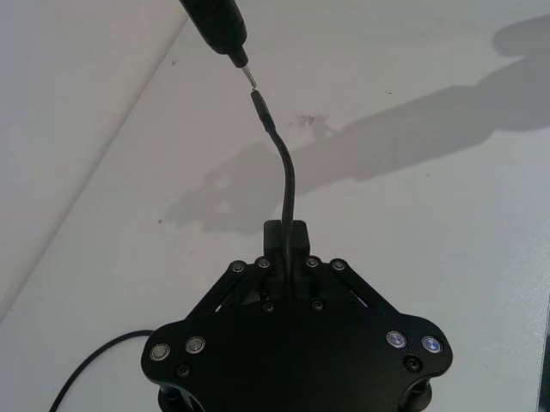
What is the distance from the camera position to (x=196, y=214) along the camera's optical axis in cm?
34.2

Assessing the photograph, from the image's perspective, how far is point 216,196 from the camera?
0.342 metres

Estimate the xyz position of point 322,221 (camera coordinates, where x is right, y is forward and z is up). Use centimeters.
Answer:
(3.8, 27.5, -1.0)

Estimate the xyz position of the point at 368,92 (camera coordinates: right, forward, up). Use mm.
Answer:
(87, 318, 111)

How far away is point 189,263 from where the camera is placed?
1.039ft

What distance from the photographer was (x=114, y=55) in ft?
1.556

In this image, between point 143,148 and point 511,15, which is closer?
point 511,15

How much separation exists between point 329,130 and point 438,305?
0.179 metres

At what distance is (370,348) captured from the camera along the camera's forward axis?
3.86 inches

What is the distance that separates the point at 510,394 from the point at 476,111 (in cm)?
19.6

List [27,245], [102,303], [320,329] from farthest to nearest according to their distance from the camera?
[27,245] > [102,303] > [320,329]

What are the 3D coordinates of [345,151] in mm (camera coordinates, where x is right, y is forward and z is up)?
(61, 298, 51)

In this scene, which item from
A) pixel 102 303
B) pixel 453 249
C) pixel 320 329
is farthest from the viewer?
pixel 102 303

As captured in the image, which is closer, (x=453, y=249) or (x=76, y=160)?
(x=453, y=249)

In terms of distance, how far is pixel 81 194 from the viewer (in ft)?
1.496

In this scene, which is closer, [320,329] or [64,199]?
[320,329]

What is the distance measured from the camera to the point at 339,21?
1.268 ft

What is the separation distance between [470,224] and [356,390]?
0.591 feet

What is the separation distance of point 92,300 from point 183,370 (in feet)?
1.016

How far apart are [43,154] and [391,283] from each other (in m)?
0.429

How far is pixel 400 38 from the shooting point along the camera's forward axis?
332mm

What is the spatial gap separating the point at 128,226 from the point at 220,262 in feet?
0.474

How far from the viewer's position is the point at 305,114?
1.116 feet
